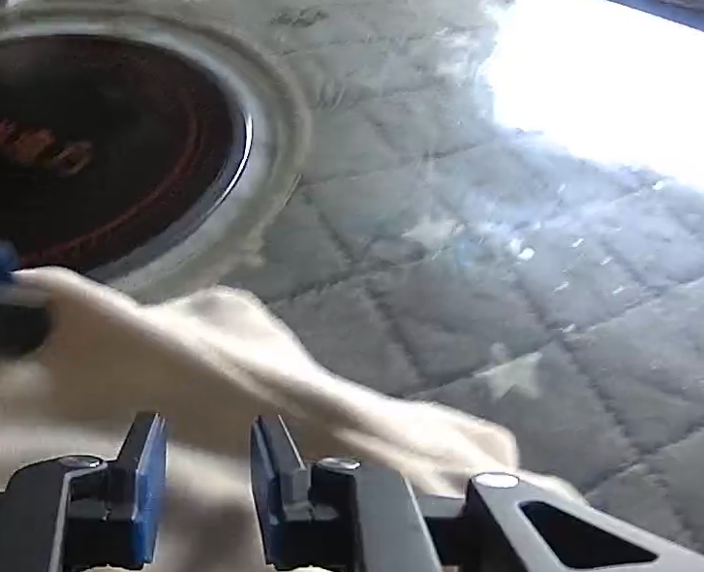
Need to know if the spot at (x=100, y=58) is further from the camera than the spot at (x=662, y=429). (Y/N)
Y
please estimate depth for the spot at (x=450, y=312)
251mm
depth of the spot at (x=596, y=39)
451mm
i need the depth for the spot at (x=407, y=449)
173mm
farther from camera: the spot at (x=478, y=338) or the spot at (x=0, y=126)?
the spot at (x=0, y=126)
